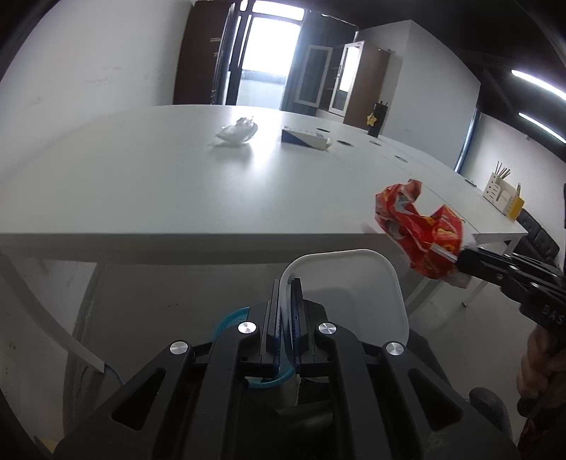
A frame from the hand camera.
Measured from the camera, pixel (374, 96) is 2.1 m away.
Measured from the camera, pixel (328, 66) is 2.4 m away.
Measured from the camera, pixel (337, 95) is 2.3 m away.
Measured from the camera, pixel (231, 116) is 0.7 m away.
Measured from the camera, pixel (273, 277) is 1.1 m away.
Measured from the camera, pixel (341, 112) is 2.3 m away.
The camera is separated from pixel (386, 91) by 2.0 m.
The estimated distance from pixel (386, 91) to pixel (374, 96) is 0.2 m.
